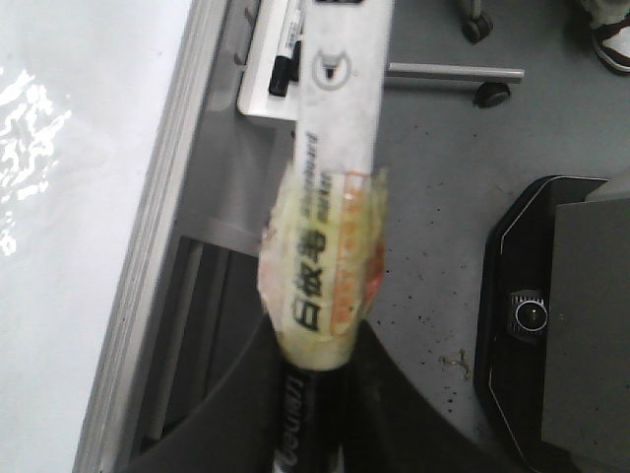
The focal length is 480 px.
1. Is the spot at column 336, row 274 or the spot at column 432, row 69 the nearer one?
spot at column 336, row 274
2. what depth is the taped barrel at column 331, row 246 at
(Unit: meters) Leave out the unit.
0.091
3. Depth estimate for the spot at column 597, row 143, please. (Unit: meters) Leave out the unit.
0.993
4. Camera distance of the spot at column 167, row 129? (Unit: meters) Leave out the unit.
0.250
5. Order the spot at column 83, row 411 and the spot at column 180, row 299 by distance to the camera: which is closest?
spot at column 83, row 411
